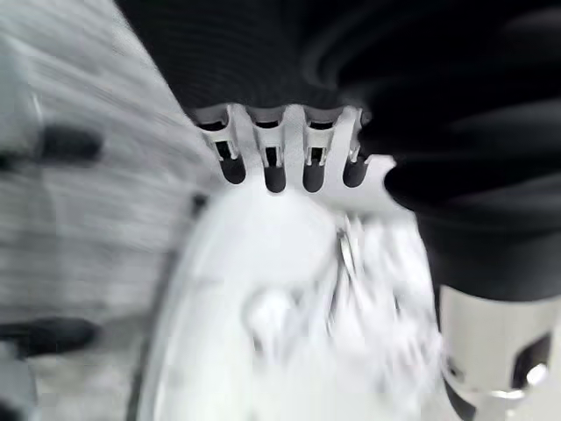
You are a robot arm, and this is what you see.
The actual distance between the point at (103, 253) and the point at (500, 303) is close to 0.672 meters.
The actual distance between the point at (216, 76) and the point at (64, 201) is close to 0.622 meters.
From the viewpoint of this photo, the point at (103, 253) is 0.578 meters away.
In terms of distance to the camera, between the point at (64, 201) and the point at (354, 87) the larger belongs to the point at (64, 201).
